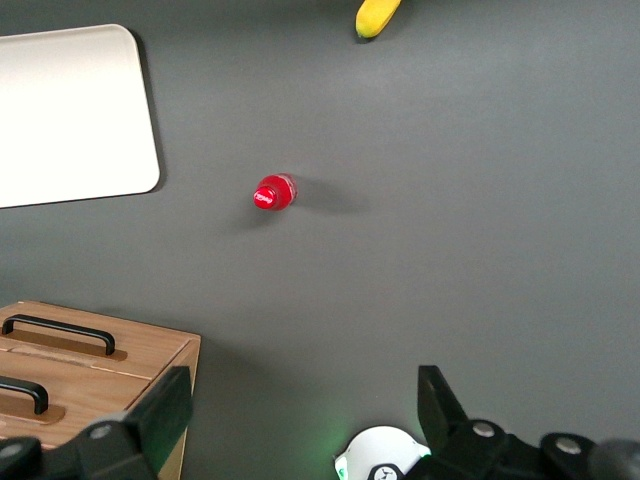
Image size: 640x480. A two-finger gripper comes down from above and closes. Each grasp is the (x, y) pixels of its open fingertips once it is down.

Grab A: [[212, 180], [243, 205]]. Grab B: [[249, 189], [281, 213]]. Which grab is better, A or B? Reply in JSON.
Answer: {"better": "B", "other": "misses"}

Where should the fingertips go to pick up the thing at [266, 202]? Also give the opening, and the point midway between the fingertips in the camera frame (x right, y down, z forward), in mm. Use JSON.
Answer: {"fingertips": [[248, 181], [290, 211]], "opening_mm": 68, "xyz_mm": [-74, -60, 522]}

